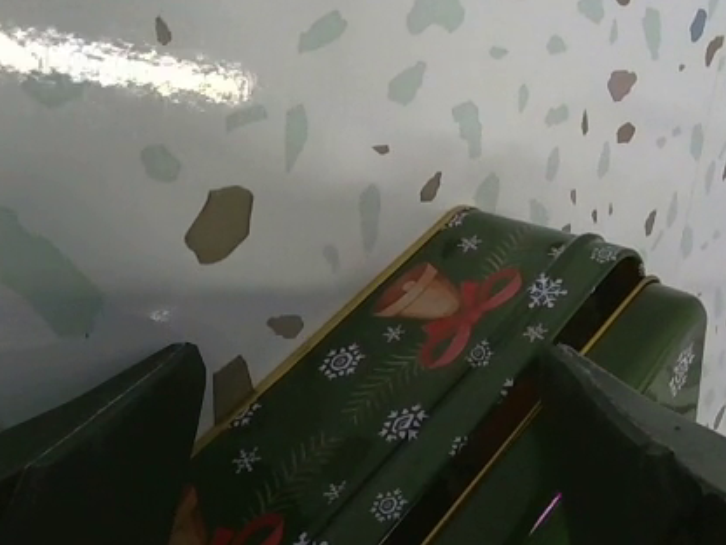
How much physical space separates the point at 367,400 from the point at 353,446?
0.012 m

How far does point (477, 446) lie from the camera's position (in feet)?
0.455

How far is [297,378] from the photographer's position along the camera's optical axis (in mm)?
168

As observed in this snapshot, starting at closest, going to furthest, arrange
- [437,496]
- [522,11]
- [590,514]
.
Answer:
[590,514] → [437,496] → [522,11]

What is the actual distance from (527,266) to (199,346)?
8.2 cm

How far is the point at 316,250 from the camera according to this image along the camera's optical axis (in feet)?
0.565

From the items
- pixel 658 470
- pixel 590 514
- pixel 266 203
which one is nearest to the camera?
pixel 658 470

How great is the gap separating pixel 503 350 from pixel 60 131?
0.100 metres

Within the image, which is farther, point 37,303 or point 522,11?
point 522,11

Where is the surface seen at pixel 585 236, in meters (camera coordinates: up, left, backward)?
(0.009, -0.057, -0.172)

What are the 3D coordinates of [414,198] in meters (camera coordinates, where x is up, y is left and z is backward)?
(0.021, -0.015, -0.191)

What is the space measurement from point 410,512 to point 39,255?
0.084 meters

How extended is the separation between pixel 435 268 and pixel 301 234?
0.039 meters

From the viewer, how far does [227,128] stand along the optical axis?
0.147m

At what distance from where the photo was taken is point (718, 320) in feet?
1.254

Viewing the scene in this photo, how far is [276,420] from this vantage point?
0.159 m

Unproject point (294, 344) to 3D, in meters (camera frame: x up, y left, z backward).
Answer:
(-0.018, 0.017, -0.175)

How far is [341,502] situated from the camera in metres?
0.136

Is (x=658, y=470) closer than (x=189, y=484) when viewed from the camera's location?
Yes

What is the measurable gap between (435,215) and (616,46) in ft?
0.350

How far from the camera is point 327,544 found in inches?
5.12

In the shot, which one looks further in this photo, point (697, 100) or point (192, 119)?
point (697, 100)

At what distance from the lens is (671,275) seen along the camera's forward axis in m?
0.323
